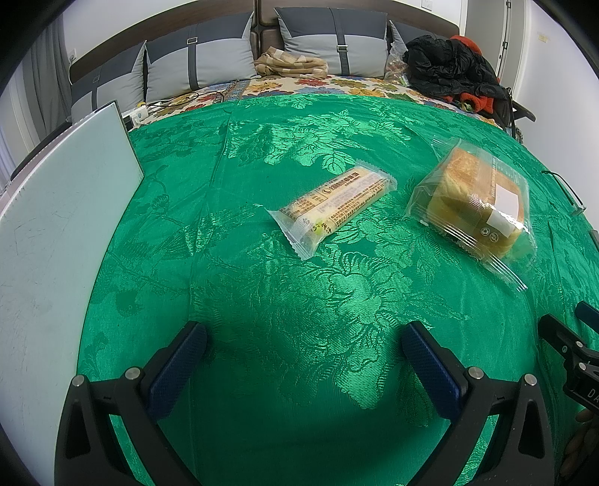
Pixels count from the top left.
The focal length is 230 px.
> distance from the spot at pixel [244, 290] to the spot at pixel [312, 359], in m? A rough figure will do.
0.05 m
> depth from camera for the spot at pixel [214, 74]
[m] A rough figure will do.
0.74 m
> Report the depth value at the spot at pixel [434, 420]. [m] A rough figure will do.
0.08 m
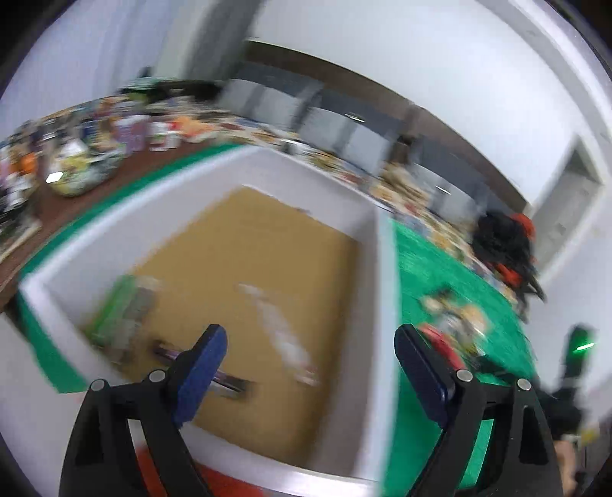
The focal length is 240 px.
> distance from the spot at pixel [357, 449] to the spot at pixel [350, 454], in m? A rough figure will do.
0.01 m
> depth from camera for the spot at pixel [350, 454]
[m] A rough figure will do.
0.14 m
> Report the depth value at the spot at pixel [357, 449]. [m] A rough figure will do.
0.14 m
